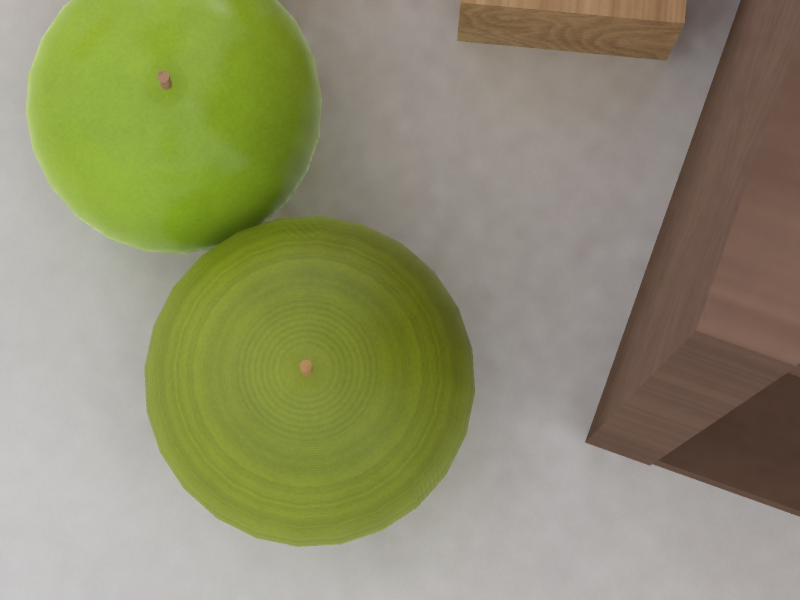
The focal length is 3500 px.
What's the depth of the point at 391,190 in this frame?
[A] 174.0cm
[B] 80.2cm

[B]

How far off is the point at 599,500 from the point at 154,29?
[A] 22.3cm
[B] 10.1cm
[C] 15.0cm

[C]

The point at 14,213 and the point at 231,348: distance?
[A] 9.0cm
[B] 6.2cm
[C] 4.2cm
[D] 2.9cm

[A]

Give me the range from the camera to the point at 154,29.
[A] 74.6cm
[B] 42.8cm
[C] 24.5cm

[A]

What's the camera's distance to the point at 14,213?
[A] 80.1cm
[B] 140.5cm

[A]

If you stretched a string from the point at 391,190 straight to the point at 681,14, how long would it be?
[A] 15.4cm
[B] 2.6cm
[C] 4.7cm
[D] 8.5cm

[D]

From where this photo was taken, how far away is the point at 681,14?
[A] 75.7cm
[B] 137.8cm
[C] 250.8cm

[A]

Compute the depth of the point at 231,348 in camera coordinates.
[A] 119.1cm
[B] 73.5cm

[B]

